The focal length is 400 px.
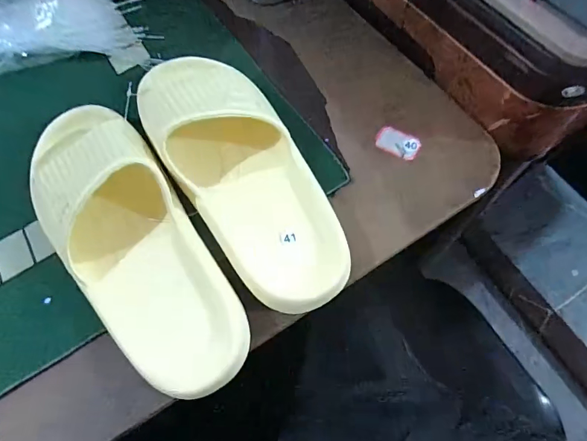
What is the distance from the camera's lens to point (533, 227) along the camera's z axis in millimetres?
1001

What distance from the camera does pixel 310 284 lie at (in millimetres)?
293

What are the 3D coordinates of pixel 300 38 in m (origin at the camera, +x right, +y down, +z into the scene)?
(0.007, -0.189, 0.424)

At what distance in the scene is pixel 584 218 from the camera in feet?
3.318

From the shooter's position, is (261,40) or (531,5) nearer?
(531,5)

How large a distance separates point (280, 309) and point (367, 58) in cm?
26.6

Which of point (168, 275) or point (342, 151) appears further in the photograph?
point (342, 151)

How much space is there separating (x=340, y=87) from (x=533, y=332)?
0.856 metres

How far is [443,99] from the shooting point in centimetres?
37.5

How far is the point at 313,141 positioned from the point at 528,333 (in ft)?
2.846

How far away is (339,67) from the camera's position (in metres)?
0.405

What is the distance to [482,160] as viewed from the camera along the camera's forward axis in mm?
357

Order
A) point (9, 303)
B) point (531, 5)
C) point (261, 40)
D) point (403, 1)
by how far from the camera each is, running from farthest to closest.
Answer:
point (261, 40)
point (403, 1)
point (9, 303)
point (531, 5)

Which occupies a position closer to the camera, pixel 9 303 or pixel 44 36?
pixel 9 303

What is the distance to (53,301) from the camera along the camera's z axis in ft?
1.043

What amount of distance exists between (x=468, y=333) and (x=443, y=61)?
362 millimetres

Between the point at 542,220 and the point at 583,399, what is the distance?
39.7 cm

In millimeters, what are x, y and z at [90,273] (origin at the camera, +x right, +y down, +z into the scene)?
(-151, 39, 292)

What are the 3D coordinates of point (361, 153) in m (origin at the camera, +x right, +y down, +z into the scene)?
(0.059, -0.059, 0.358)

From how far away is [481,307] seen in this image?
990mm

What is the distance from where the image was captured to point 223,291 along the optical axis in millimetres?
293

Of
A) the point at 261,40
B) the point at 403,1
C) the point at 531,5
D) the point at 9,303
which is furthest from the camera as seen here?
the point at 261,40

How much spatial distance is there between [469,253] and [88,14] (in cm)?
92.4
